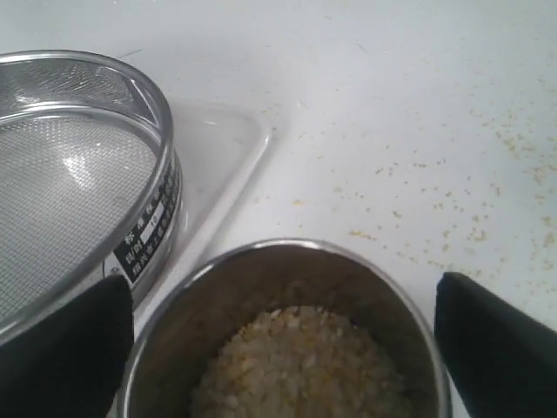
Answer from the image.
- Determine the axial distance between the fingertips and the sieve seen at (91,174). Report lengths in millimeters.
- 140 millimetres.
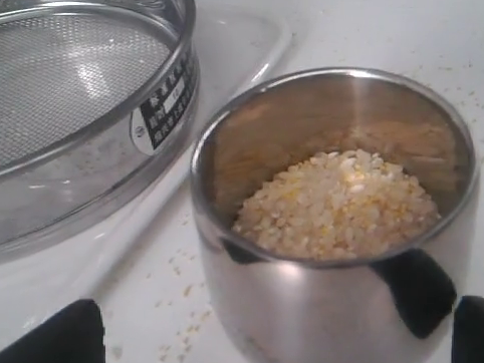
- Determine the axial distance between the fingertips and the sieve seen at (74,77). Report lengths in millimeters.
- 191 millimetres.
